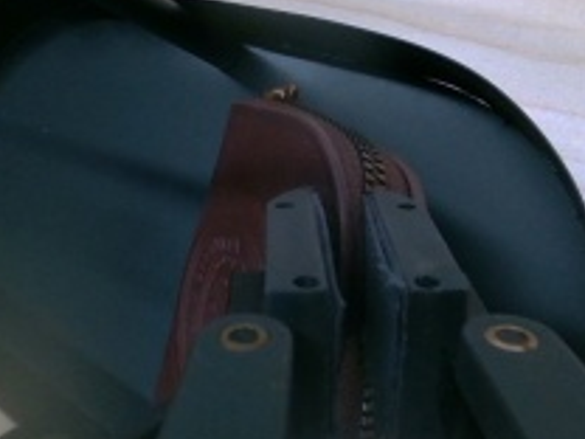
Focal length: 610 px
the pouch located at (254, 187) depth (centimetres) ... 16.8
pixel (552, 18) distance from lens (centimetres) ... 16.9
d(the tray located at (40, 175), the pouch located at (254, 187)) (centimetres) ... 13.4
foreground pick, the tray located at (40, 175) vs pixel (161, 201) ... pixel (161, 201)
